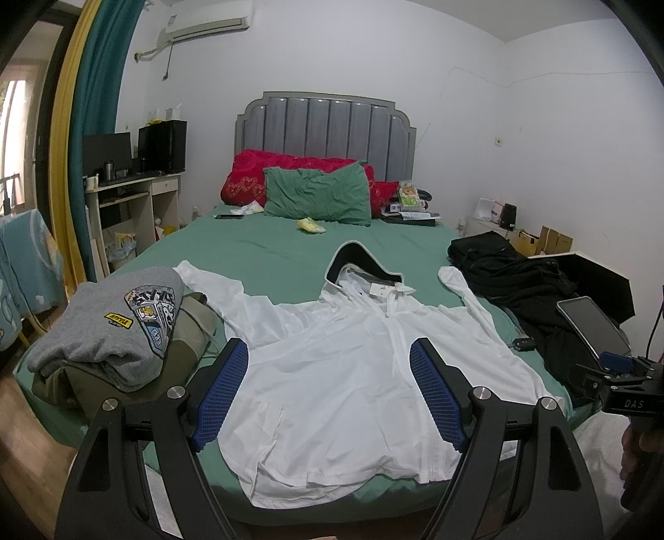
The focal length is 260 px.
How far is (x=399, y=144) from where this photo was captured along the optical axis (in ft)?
5.96

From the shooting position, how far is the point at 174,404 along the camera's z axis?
6.2 cm

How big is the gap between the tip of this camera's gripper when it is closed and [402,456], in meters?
0.23

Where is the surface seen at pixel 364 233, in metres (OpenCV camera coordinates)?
(0.167, -0.183, 1.177)

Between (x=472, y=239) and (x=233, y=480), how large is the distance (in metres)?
1.00

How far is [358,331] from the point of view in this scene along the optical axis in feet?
1.58

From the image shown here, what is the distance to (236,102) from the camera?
1599 mm

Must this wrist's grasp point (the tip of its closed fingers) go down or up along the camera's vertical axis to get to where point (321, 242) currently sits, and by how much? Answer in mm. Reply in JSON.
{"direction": "up", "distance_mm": 154}

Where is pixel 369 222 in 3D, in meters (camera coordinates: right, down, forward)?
(0.217, -0.265, 1.328)

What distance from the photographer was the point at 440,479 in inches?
8.06

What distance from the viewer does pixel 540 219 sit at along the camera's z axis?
5.388 feet

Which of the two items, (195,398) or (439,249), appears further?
(439,249)

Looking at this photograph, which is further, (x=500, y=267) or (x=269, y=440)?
(x=500, y=267)

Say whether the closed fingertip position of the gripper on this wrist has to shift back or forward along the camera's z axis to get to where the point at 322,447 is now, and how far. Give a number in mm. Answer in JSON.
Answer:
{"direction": "forward", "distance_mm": 124}

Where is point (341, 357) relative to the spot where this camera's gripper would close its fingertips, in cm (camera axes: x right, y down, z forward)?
(2.2, 10.8, 28.8)

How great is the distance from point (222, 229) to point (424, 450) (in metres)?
1.11

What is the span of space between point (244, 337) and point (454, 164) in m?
2.28

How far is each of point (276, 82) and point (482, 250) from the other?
1.86 m

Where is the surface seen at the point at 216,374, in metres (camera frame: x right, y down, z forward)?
(-0.040, 0.036, 0.080)

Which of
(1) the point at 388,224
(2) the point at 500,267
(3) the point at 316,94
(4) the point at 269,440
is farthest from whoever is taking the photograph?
(3) the point at 316,94

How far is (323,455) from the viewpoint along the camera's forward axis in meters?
0.24

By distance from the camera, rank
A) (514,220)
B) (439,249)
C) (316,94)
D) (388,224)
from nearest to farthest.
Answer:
(439,249) → (388,224) → (316,94) → (514,220)

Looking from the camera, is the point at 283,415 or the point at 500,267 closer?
the point at 283,415

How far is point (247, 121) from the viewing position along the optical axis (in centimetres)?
165.7

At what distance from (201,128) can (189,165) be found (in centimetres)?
32.1

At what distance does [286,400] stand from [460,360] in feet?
1.05

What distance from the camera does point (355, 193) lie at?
130.3 cm
